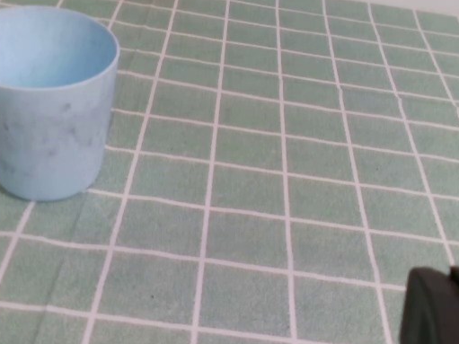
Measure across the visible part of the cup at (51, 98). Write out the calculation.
Real span: about 10.9 cm
Edge pixels: (17, 6), (85, 188)
Apparent span = sqrt((85 - 17)^2 + (188 - 6)^2) = 194 px
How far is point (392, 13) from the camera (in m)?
0.593
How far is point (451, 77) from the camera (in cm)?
51.1
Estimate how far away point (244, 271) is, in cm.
30.3
